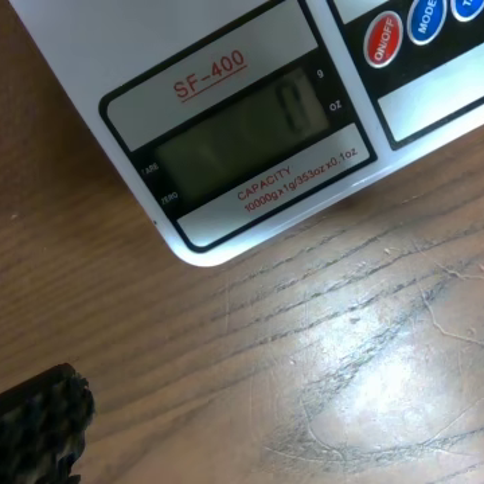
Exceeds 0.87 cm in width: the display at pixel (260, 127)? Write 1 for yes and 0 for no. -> 1
